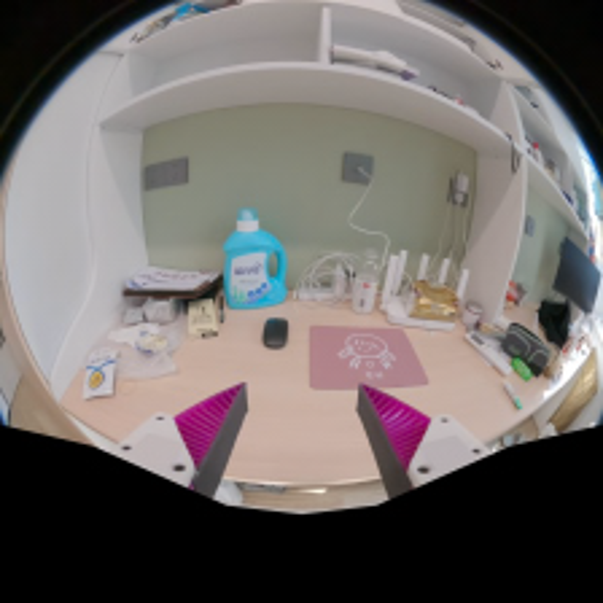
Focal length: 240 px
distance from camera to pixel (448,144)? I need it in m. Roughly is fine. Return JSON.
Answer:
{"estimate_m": 0.52}
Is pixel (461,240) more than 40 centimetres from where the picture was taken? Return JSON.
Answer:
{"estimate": true}
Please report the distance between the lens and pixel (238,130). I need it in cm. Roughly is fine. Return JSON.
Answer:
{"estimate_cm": 53}
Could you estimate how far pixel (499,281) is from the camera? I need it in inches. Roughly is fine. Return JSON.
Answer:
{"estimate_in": 21}
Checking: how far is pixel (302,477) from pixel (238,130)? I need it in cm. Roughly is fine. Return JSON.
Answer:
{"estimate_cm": 81}
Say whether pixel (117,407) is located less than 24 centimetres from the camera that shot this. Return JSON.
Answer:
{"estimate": false}
